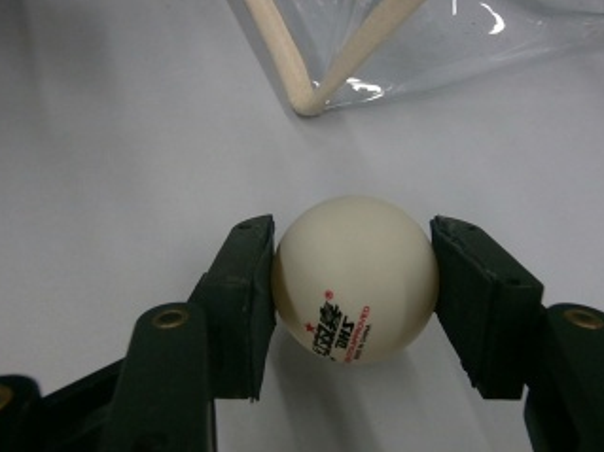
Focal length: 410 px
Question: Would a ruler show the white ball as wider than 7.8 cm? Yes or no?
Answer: No

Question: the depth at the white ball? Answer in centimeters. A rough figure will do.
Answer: 7 cm

